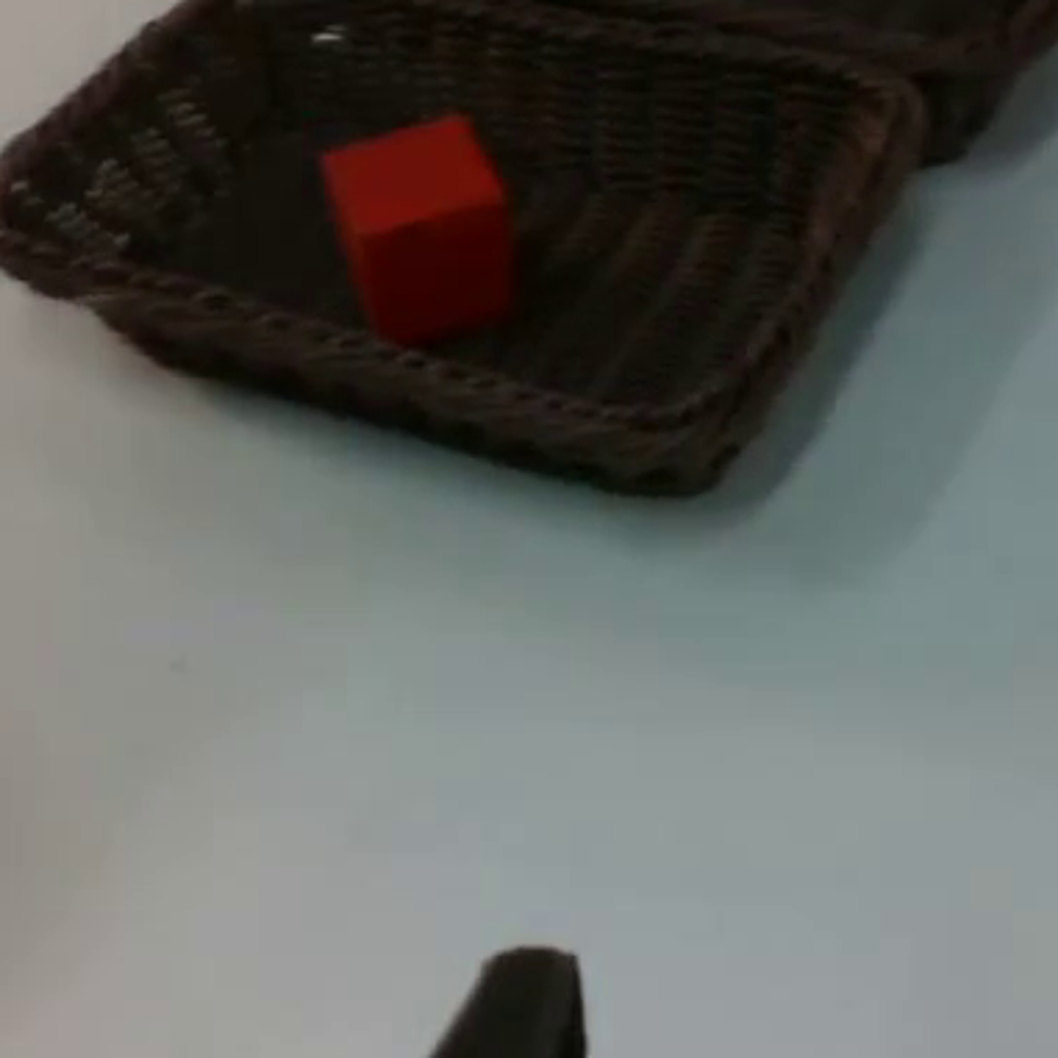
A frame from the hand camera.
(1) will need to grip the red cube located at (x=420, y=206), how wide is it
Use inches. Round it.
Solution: 2
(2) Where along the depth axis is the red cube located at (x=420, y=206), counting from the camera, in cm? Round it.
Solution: 55
